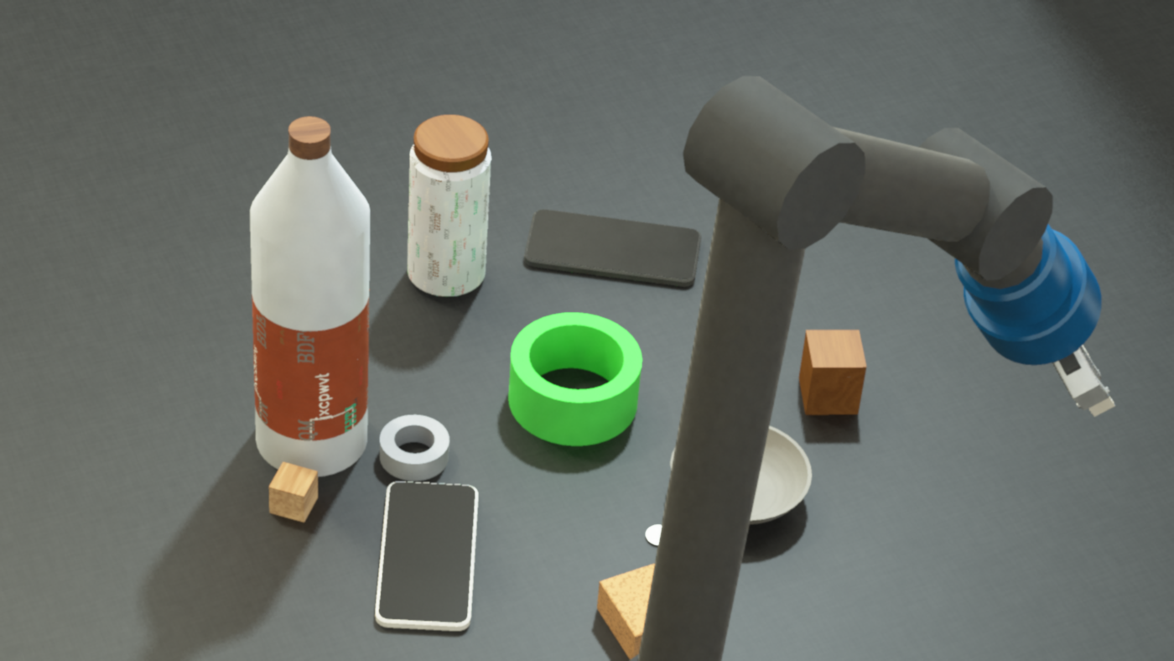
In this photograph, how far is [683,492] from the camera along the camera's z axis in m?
1.63

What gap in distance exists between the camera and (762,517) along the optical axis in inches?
84.95

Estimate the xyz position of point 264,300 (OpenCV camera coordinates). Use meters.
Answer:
(-0.240, -0.022, 2.092)

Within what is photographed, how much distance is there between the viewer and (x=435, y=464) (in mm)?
2198

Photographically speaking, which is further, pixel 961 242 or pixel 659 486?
pixel 659 486

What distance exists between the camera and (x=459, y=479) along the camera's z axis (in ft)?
7.24

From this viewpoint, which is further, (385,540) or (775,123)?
(385,540)

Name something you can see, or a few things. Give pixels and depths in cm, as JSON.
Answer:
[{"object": "block", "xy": [293, 491], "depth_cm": 214.6}]

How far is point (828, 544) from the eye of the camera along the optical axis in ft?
7.15

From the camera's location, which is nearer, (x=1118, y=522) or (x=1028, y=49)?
(x=1118, y=522)

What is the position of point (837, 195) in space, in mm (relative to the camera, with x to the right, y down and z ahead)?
(133, -71, 1493)

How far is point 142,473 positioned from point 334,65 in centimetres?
54.3

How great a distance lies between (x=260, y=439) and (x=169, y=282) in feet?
0.72

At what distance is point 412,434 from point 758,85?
795 millimetres

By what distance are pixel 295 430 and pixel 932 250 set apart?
24.08 inches

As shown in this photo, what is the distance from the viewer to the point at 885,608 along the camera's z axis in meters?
2.13

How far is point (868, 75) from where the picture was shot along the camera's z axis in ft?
8.61

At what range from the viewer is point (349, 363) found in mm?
2133
